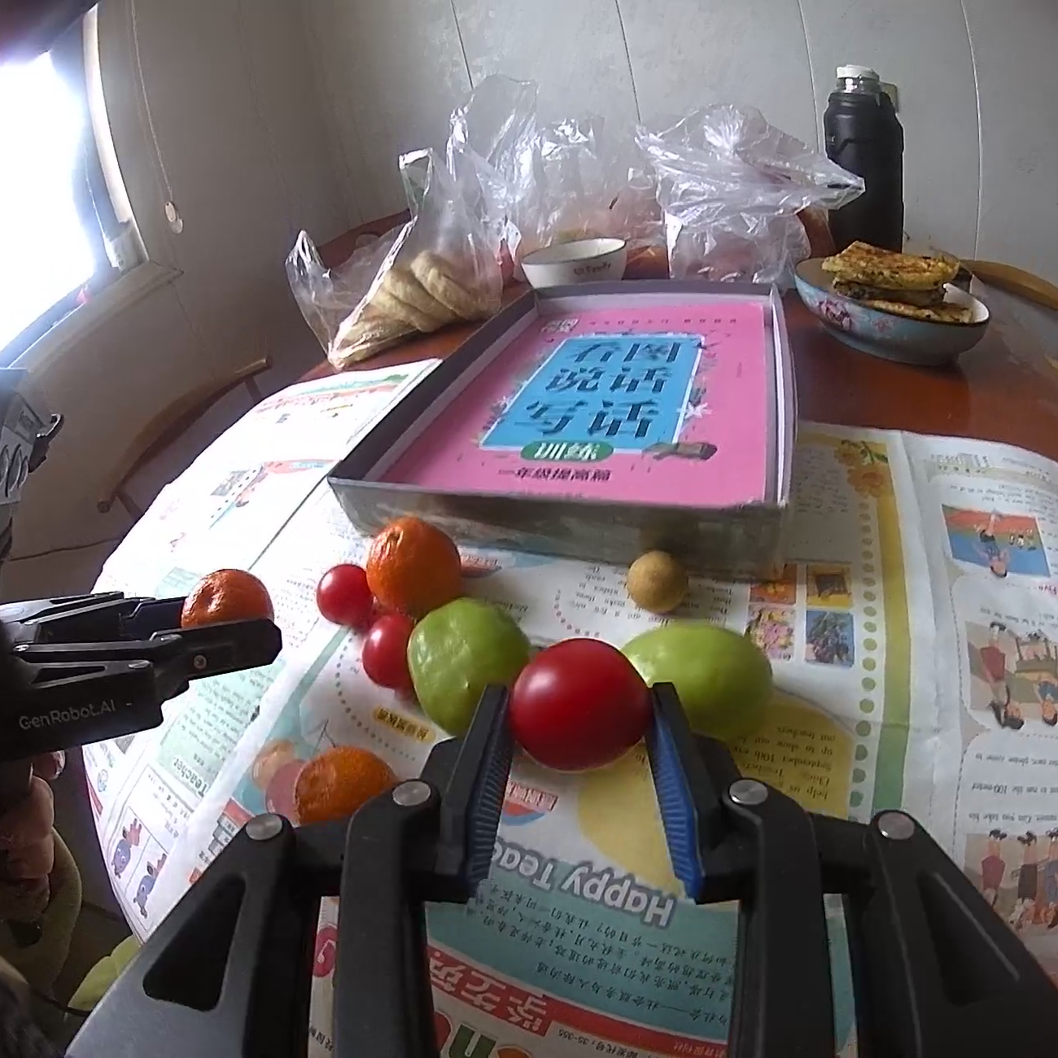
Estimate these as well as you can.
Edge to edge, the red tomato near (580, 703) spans 3.1 cm.
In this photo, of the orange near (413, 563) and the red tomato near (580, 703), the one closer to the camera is the red tomato.
